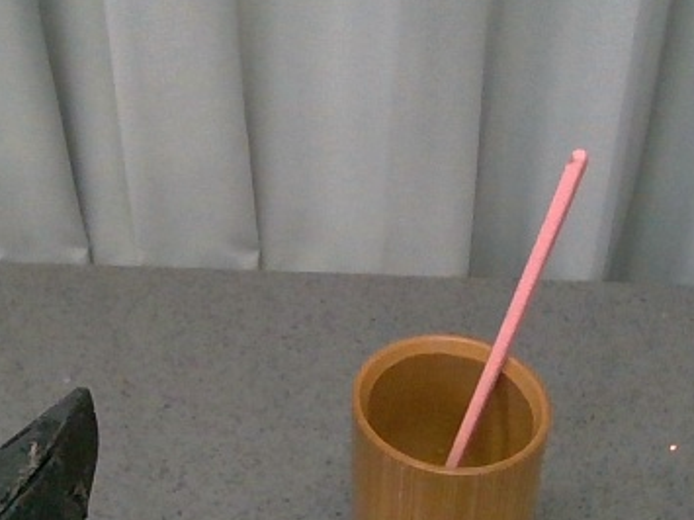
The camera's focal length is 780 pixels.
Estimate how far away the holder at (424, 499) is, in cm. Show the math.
True span ≈ 7.5 cm
Edge pixels: (354, 499), (536, 499)
Span in pixels = 536 − 354 = 182 px
Distance = focal length × true span ÷ span in pixels = 780 × 7.5 ÷ 182 = 32.1 cm
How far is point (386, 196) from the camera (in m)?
0.596
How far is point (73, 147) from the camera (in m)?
0.609
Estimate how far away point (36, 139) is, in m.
0.580
